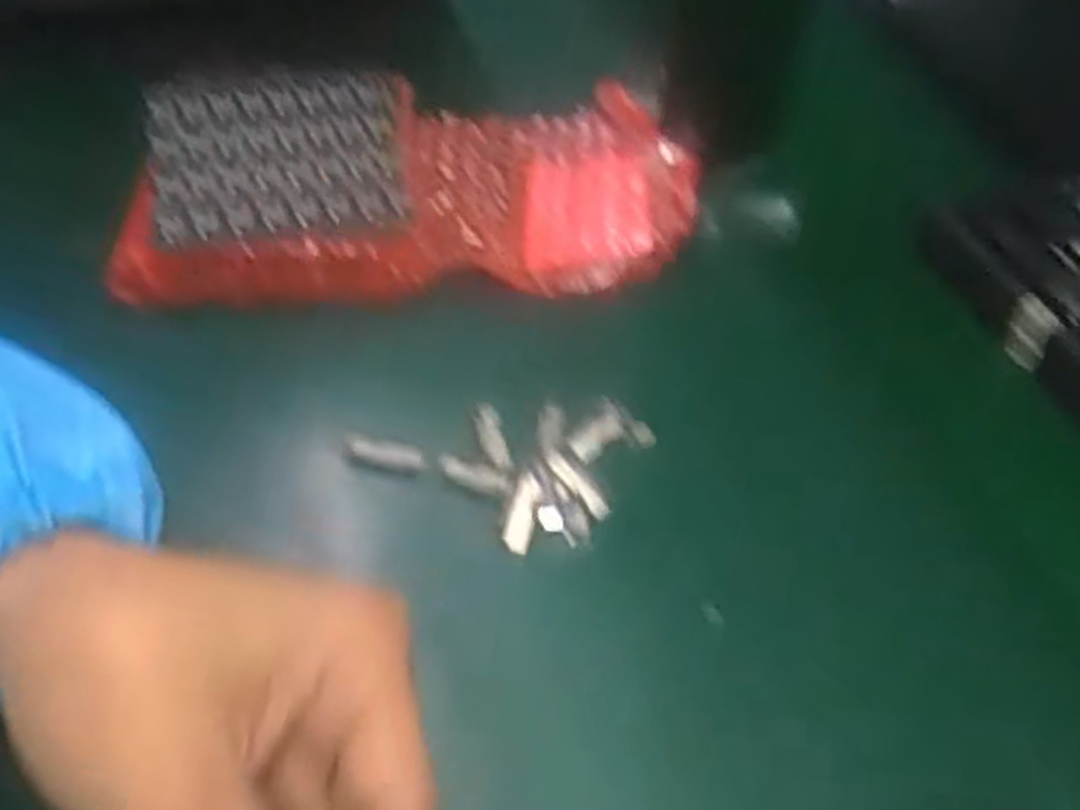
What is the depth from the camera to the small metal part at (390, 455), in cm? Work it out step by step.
Edge pixels: (343, 447), (428, 465)
Actual span across the view ≈ 2.9 cm
Span in the image = √((428 - 343)² + (465 - 447)²) = 87 px
Focal length ≈ 1040 px
Distance from the camera = focal length · actual span / span in the image = 1040 · 2.9 / 87 = 34.7 cm
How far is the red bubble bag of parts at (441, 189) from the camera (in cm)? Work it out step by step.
Edge pixels: (135, 189), (702, 174)
Actual span across the view ≈ 23.2 cm
Span in the image = √((702 - 135)² + (189 - 174)²) = 567 px
Distance from the camera = focal length · actual span / span in the image = 1040 · 23.2 / 567 = 42.6 cm
